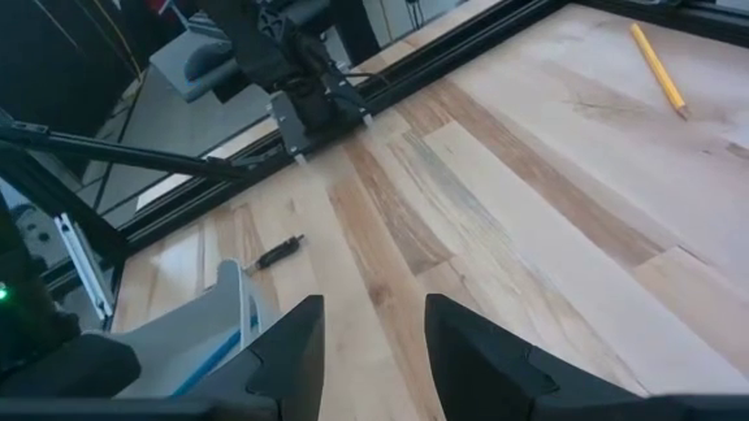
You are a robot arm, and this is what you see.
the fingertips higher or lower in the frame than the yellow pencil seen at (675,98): Lower.
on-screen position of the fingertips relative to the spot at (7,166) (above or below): Below.
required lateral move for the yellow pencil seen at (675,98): Right.
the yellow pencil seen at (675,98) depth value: 37 cm.
